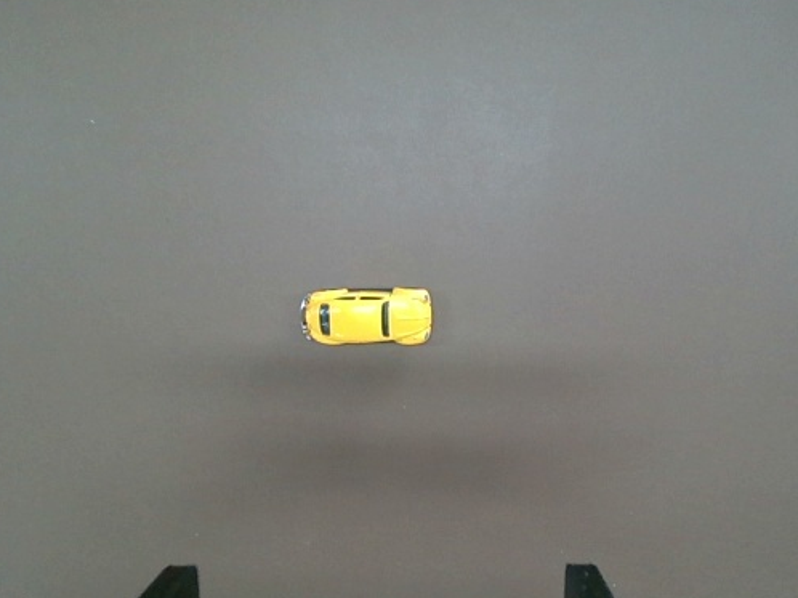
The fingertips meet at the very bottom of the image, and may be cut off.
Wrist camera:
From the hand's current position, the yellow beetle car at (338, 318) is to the left.
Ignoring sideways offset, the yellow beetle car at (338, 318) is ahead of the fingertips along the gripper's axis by 34.7 cm.
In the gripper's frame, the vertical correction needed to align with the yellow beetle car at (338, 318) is 5.1 cm up.
